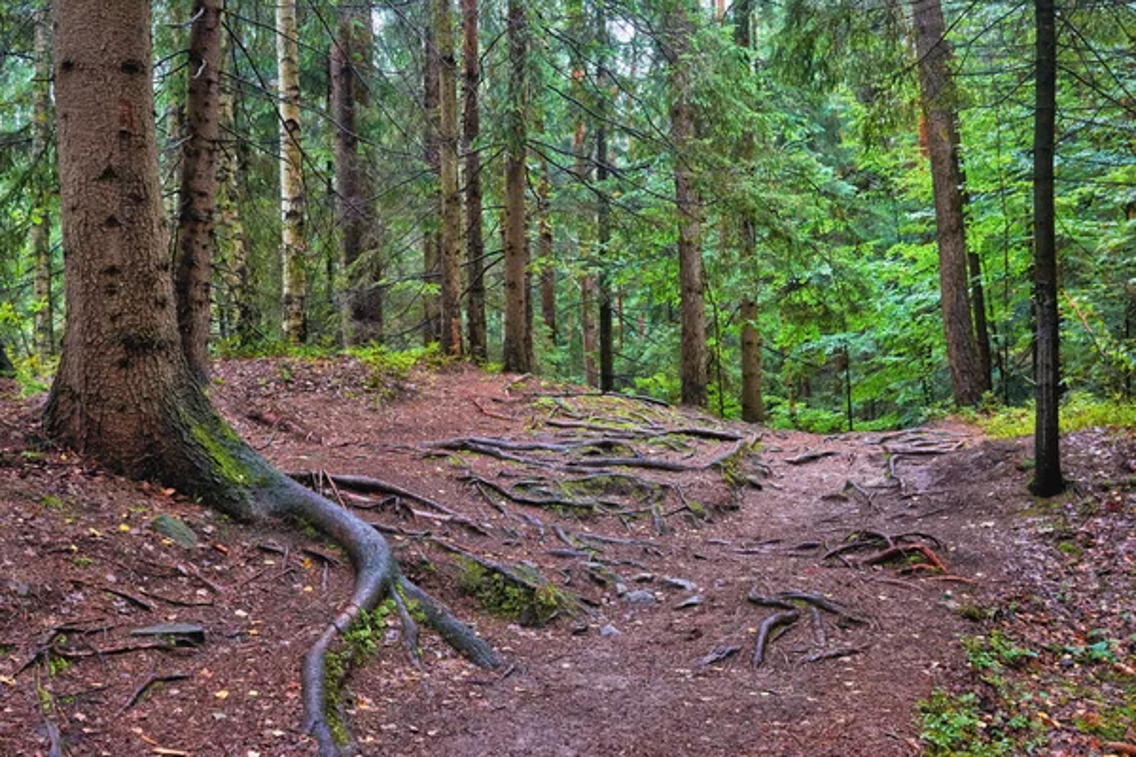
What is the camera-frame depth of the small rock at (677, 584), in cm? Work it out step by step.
Edges: (662, 580), (696, 586)
Actual size across the view: about 29.3 cm
Size in pixels = sqrt((696 - 662)^2 + (586 - 580)^2) = 35 px
Focal length: about 760 px
Distance = focal length * actual size / size in pixels = 760 * 29.3 / 35 = 636.2 cm
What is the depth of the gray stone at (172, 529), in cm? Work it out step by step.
Edges: (154, 518), (198, 543)
Actual size across the view: about 30.4 cm
Size in pixels = sqrt((198 - 154)^2 + (543 - 518)^2) = 51 px
Distance = focal length * actual size / size in pixels = 760 * 30.4 / 51 = 453.0 cm
